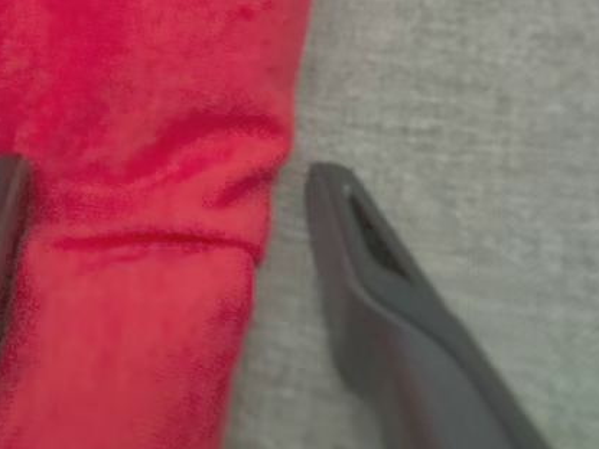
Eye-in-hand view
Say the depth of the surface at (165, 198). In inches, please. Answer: Somewhere near 4in.
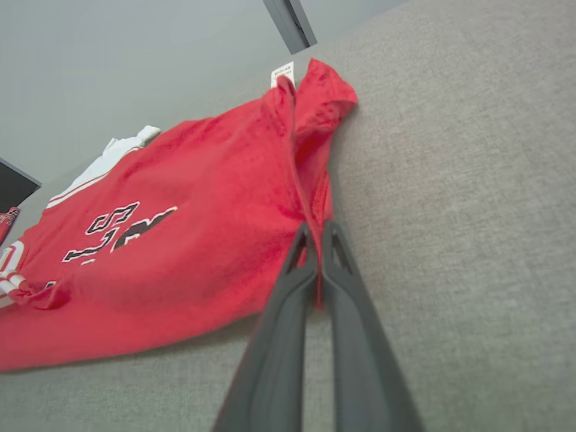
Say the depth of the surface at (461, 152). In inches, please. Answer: Somewhere near 6in.
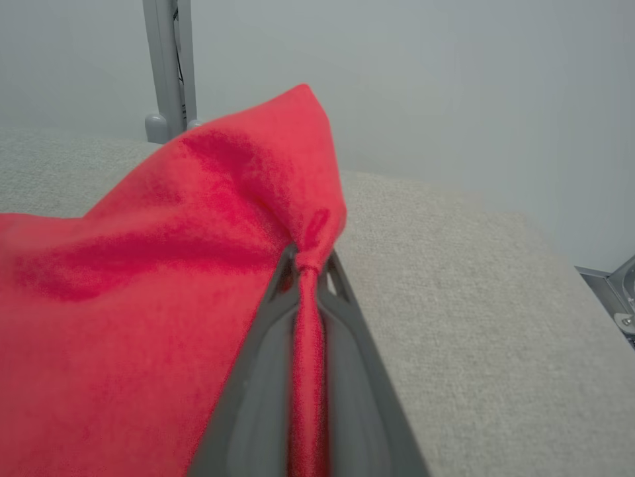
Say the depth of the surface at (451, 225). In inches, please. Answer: Somewhere near 11in.
